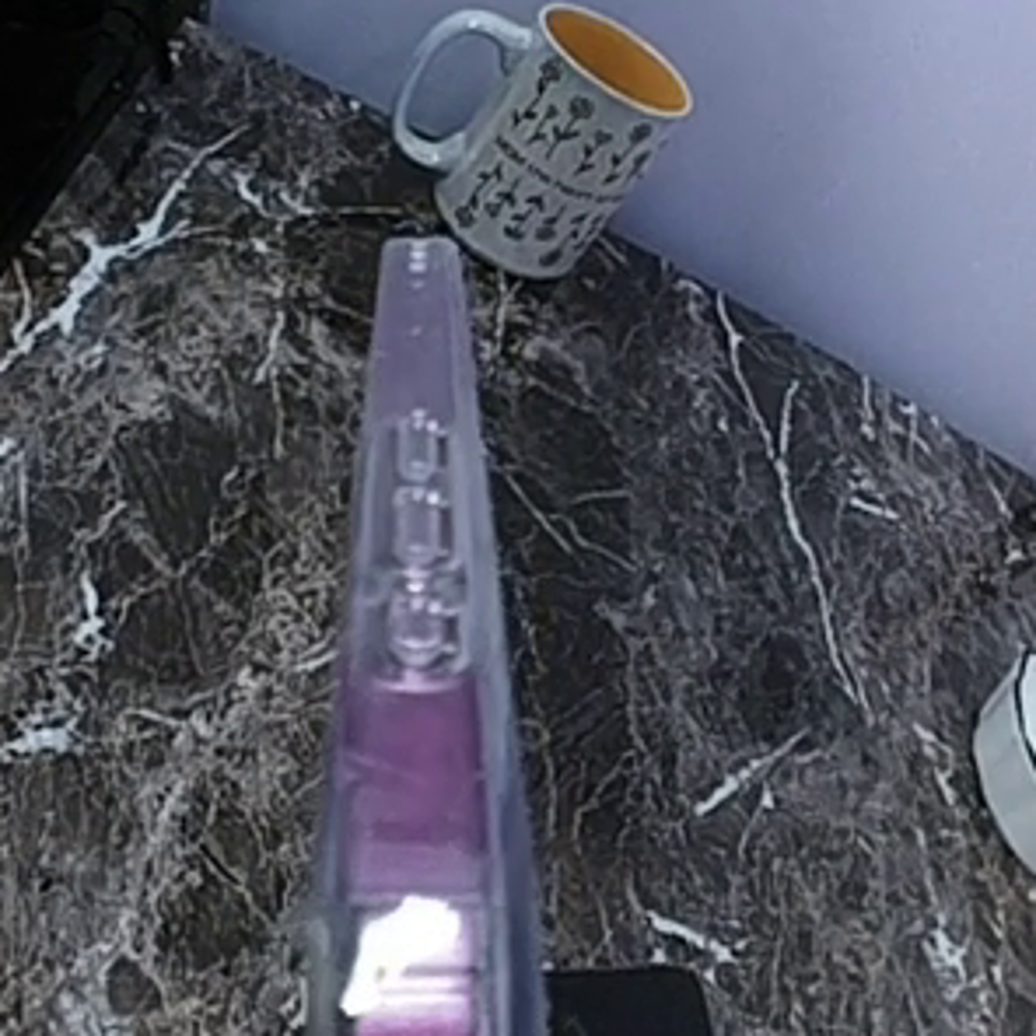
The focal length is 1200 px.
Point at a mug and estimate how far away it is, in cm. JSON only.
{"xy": [558, 145], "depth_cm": 54.8}
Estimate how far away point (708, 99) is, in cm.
67.8
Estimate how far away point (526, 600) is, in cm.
46.9
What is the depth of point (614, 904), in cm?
39.5
